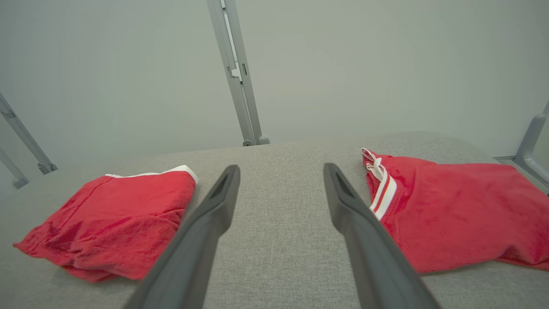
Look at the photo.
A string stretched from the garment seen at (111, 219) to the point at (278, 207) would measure twenty centimetres.
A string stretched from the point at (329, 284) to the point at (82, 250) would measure twenty-five centimetres.
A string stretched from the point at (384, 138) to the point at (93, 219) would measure forty-eight centimetres.
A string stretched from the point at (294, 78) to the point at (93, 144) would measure eighty-nine centimetres.
